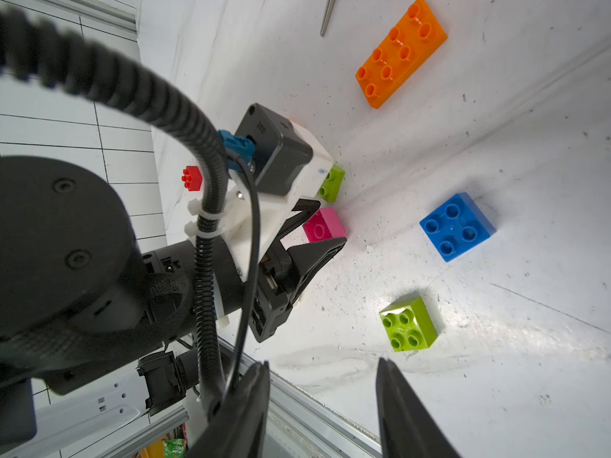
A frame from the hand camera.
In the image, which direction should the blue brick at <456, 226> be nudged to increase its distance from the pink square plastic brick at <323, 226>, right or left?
Right
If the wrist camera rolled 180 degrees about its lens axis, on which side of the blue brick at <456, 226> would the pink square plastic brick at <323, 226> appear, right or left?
Right
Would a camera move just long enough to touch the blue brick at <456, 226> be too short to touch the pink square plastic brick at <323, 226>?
Yes
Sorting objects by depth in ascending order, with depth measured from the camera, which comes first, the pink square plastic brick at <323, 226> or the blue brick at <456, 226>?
The blue brick
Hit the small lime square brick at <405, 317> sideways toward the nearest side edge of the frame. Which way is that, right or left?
Right
